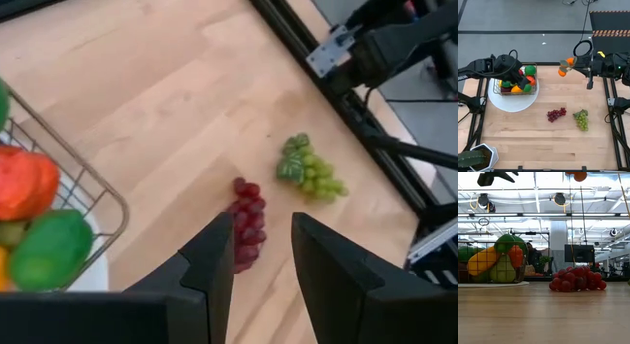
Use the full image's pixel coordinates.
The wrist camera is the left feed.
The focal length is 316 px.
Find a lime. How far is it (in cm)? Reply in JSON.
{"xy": [50, 249], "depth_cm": 21.3}
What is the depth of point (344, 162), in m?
0.626
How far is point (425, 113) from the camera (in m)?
2.653
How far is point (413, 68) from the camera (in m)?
2.795
